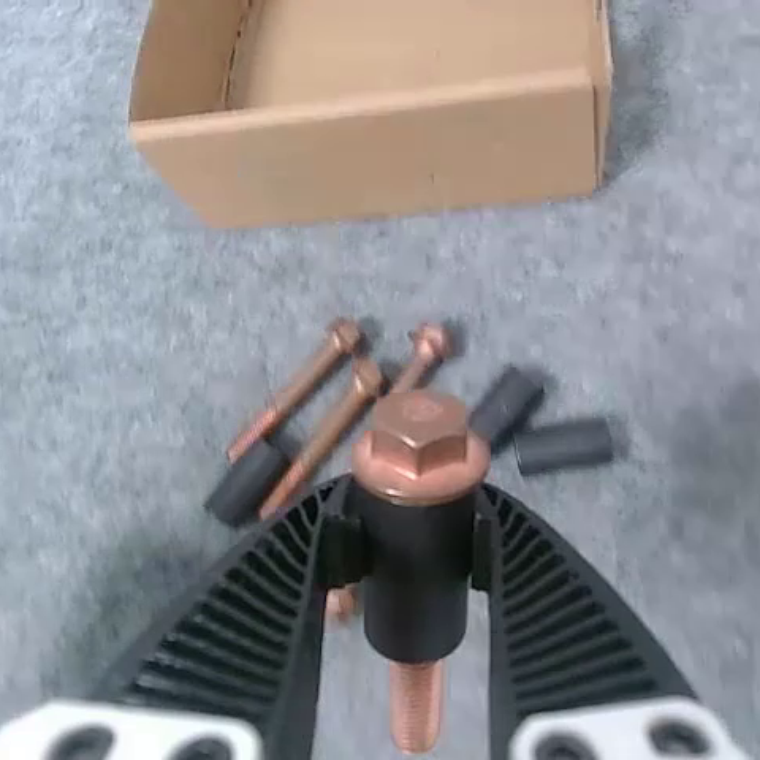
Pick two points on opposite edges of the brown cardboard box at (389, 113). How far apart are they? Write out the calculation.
Real size ~ 19.3 cm
Edge pixels: (130, 113), (607, 113)
Apparent size = 607 - 130 = 477 px
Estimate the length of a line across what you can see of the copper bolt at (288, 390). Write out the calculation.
Real size ~ 7.3 cm
Edge pixels: (228, 451), (355, 324)
Apparent size = sqrt((355 - 228)**2 + (451 - 324)**2) = 180 px
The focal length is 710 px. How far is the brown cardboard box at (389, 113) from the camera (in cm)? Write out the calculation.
Depth = focal length * real size / apparent size = 710 * 19.3 / 477 = 28.7 cm
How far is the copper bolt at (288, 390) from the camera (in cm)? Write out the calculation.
Depth = focal length * real size / apparent size = 710 * 7.3 / 180 = 28.8 cm
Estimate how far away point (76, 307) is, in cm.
34.3
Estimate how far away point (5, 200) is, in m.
0.379
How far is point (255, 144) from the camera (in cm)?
28.2
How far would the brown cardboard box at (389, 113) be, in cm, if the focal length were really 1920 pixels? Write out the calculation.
Depth = focal length * real size / apparent size = 1920 * 19.3 / 477 = 77.7 cm
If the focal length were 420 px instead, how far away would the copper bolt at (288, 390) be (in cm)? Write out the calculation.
Depth = focal length * real size / apparent size = 420 * 7.3 / 180 = 17.0 cm
